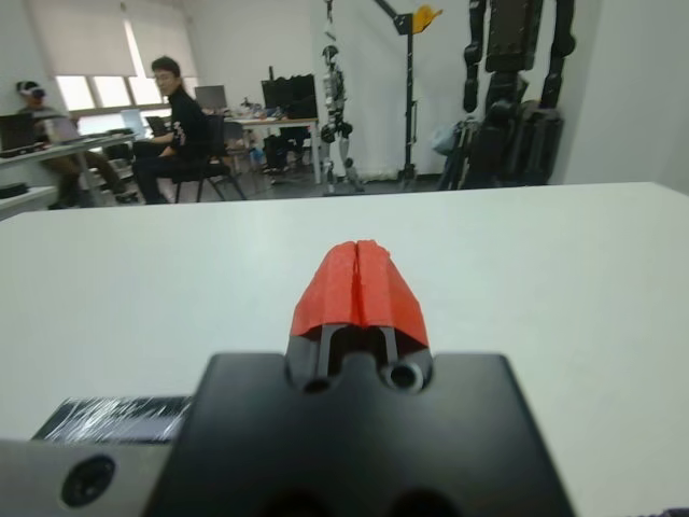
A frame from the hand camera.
Along the viewing direction, how far away is point 111,177?
a) 10 feet
b) 15 feet
a

What's the spatial distance between point 111,177 and point 218,87?
a) 19 feet
b) 38 feet
c) 10 feet
d) 5 feet
d

Checking: how far is point 635,63 from my camera right now?
a) 6 feet
b) 11 feet
c) 23 feet
a

Estimate how far from the lens point 627,119 is.
a) 6 feet
b) 3 feet
a

Compute the depth of point 23,242 in camera coordinates.
a) 3 feet
b) 2 feet
b

Guess how far point 364,74 is from the lens.
a) 6 feet
b) 10 feet
c) 3 feet
d) 19 feet
b

